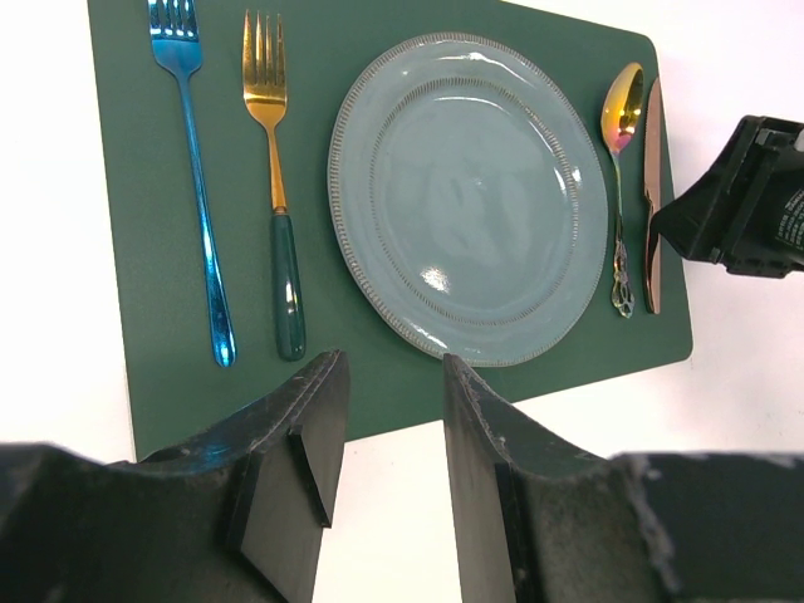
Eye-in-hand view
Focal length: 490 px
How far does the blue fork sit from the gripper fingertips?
about 22.7 cm
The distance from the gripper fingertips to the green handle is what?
about 13.9 cm
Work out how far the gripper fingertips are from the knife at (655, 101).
about 42.2 cm
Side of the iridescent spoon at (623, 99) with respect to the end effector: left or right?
right
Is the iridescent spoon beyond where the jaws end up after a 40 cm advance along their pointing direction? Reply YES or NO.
NO
